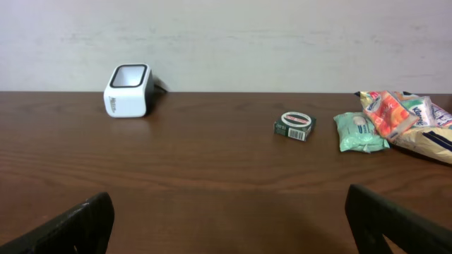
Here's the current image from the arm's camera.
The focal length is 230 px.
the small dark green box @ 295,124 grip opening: 67 millimeters.
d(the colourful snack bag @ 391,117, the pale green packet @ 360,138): 55 millimeters.
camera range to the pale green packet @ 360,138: 377 millimeters.
